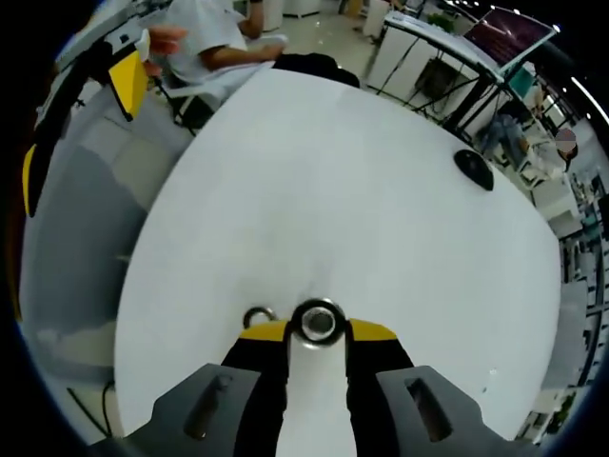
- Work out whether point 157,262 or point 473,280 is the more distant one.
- point 473,280
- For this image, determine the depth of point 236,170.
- 229mm
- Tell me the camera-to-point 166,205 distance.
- 207mm
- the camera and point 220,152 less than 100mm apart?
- no
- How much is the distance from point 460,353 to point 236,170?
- 392mm
